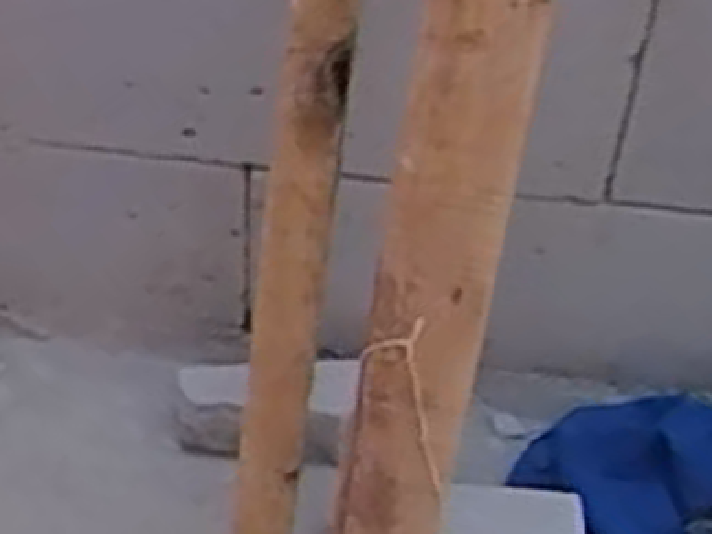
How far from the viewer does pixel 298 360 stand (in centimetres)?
80.6

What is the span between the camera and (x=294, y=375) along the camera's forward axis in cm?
80.9

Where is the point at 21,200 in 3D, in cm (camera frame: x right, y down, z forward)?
(-30.0, -6.0, 114.6)

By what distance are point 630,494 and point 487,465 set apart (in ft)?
0.466

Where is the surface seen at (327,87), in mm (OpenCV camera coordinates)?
(-19, -107, 795)

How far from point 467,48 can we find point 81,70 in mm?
535

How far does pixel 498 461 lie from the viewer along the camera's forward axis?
1.201 metres

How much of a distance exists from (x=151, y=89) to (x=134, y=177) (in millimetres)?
86

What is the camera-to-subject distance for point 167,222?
1147 mm

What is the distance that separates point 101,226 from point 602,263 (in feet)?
1.409

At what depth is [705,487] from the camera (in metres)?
1.090

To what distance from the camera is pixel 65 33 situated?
106.6 cm

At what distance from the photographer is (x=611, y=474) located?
111.4 centimetres

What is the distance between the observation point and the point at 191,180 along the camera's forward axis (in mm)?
1123

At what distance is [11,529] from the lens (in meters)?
1.130

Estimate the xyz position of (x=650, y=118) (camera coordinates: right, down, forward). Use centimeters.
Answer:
(21.4, -10.8, 102.3)

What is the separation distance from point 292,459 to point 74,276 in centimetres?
44.0
